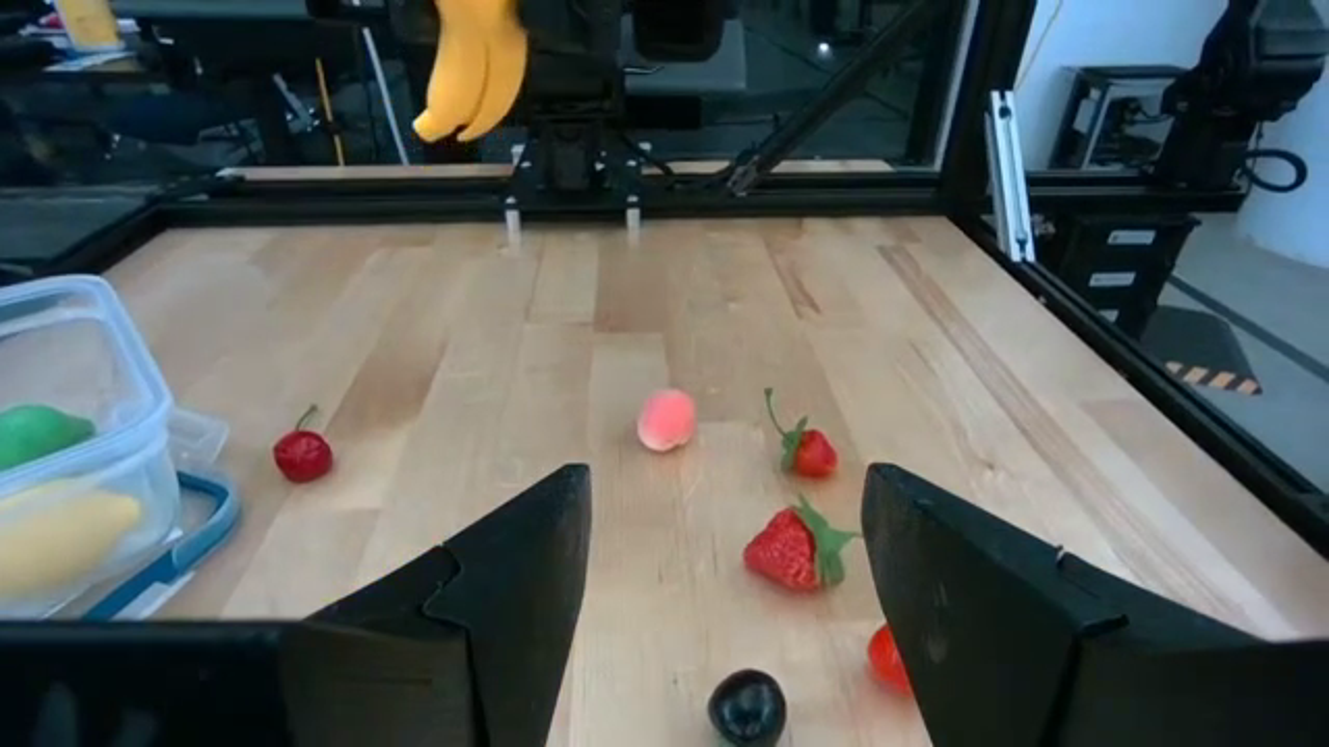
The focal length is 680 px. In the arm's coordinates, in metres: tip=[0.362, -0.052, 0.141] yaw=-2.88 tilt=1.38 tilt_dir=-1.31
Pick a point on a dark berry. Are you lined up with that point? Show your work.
Dark berry: at (746, 708)
Where the gripper would land if lowered straight down: below the image
Offset right in the image ≈ 0.016 m
Offset up in the image ≈ 0.047 m
Image right, in the arm's axes = (cos(yaw), sin(yaw)) = (cos(-2.88), sin(-2.88)) = (-0.966, -0.259)
Image up, in the arm's axes = (-sin(yaw), cos(yaw)) = (0.259, -0.966)
Move = offset right × image right + offset up × image up = 0.016 × (-0.966, -0.259) + 0.047 × (0.259, -0.966) = (-0.003, -0.050) m
Target = tip + move = (0.362, -0.052) + (-0.003, -0.050) = (0.359, -0.102) m
Length of the move = √((-0.003)² + (-0.050)²) = 0.050 m
Lined up (within 0.02 m)? 0.050 ≥ 0.02, so no
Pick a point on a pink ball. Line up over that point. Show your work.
Pink ball: at (665, 422)
Where the gripper would land if lowered straight down: below the image
Offset right in the image ≈ -0.012 m
Offset up in the image ≈ 0.197 m
Image right, in the arm's axes = (cos(yaw), sin(yaw)) = (cos(-2.88), sin(-2.88)) = (-0.966, -0.259)
Image up, in the arm's axes = (-sin(yaw), cos(yaw)) = (0.259, -0.966)
Move = offset right × image right + offset up × image up = -0.012 × (-0.966, -0.259) + 0.197 × (0.259, -0.966) = (0.063, -0.187) m
Target = tip + move = (0.362, -0.052) + (0.063, -0.187) = (0.425, -0.239) m
Length of the move = √(0.063² + (-0.187)²) = 0.197 m
Lined up already (within 0.02 m)? 0.197 ≥ 0.02, so no
